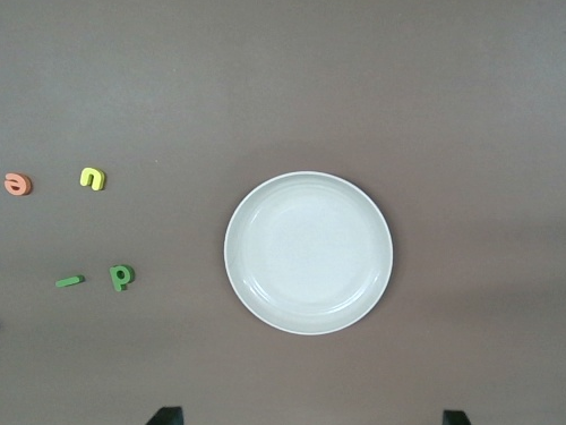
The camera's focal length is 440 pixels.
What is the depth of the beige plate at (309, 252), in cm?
51.5
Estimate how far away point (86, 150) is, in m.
0.51
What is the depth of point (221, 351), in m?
0.57
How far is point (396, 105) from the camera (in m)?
0.49
